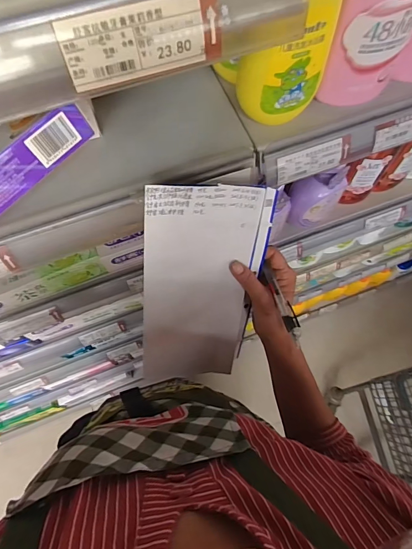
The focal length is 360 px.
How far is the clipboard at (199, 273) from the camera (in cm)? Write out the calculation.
Opposite edges: (215, 185), (214, 373)
Actual span ≈ 23.5 cm
Apparent span = √((215 − 214)² + (373 − 185)²) = 188 px
Depth = focal length × actual span / apparent span = 360 × 23.5 / 188 = 45.0 cm
